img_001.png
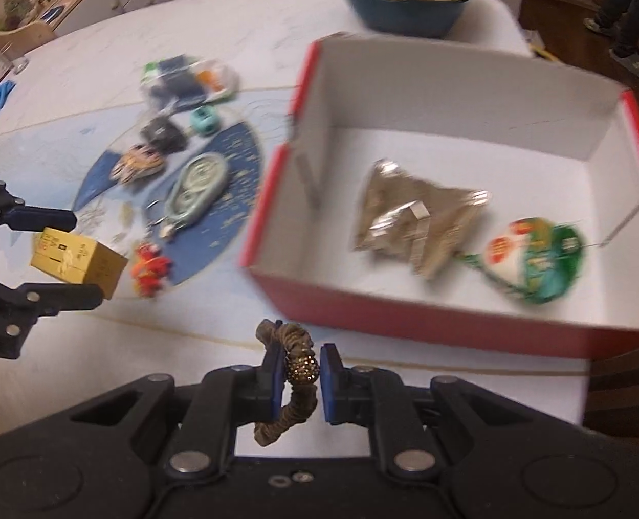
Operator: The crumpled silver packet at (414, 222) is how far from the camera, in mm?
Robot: About 275 millimeters
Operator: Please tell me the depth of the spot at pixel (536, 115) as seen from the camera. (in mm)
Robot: About 294 millimeters
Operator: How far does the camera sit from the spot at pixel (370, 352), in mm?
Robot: About 285 millimeters
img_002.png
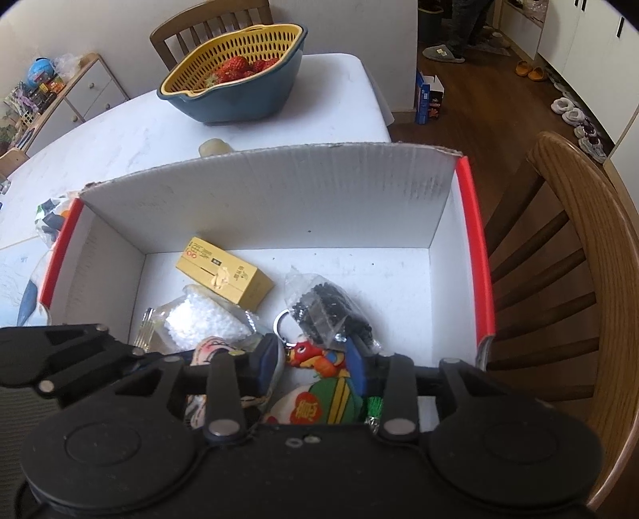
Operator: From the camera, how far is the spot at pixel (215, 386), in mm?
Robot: About 74 millimeters
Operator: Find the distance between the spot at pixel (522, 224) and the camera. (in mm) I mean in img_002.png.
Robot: About 948 millimeters
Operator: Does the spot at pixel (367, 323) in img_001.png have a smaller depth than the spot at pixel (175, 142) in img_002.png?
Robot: Yes
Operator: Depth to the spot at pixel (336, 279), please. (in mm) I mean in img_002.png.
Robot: About 233 millimeters
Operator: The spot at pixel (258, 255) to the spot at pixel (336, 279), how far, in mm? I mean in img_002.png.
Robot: About 71 millimeters
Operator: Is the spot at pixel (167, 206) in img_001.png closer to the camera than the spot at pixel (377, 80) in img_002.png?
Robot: Yes
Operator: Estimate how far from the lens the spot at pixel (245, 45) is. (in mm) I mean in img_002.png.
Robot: About 333 millimeters
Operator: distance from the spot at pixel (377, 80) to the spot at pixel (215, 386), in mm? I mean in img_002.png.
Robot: About 1358 millimeters
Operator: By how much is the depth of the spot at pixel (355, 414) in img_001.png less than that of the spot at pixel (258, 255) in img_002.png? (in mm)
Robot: 156 millimeters
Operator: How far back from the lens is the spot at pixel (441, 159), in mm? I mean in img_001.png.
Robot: About 343 millimeters
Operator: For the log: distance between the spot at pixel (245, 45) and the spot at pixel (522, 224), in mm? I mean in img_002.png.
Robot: About 1114 millimeters
